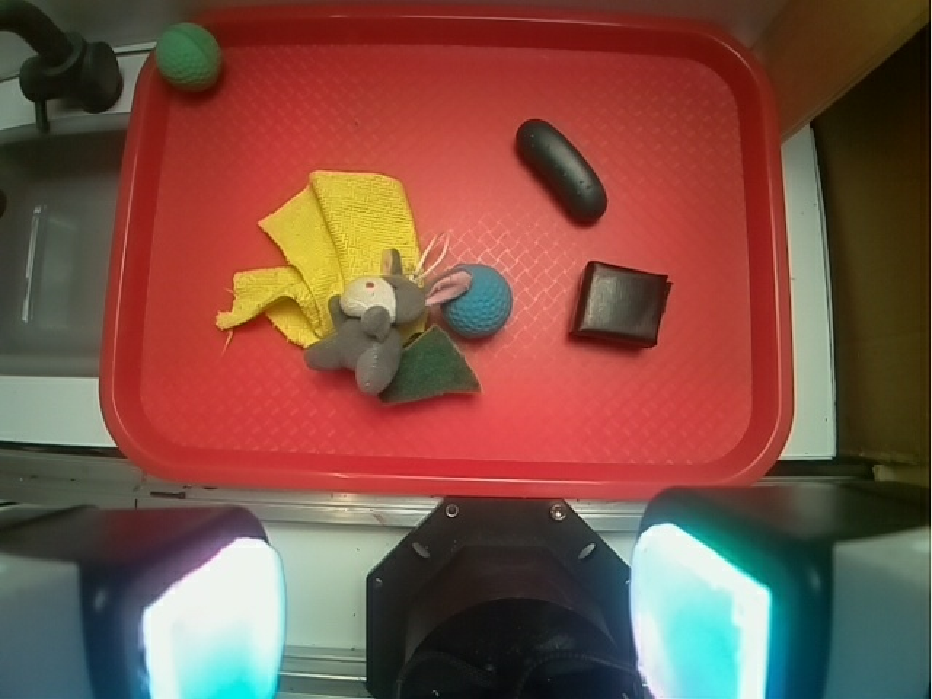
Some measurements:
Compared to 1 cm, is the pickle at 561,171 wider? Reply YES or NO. YES
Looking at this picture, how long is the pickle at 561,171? 7.2 cm
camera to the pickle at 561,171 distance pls 27.9 cm
